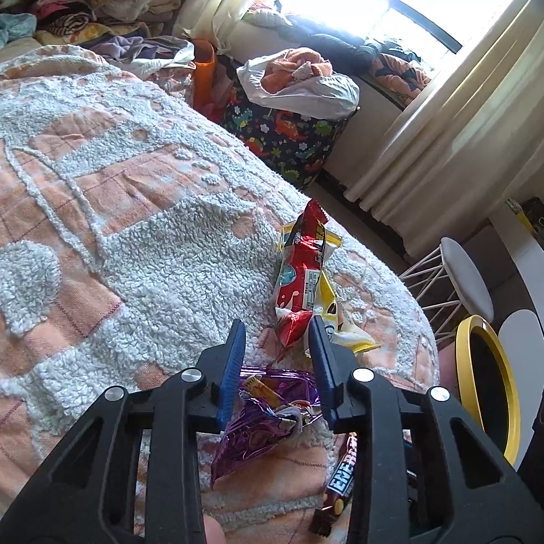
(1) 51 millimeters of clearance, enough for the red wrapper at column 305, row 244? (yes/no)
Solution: Yes
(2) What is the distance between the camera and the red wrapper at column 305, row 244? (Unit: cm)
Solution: ~15 centimeters
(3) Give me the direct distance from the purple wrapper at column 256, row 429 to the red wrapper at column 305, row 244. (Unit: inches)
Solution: ~4 inches
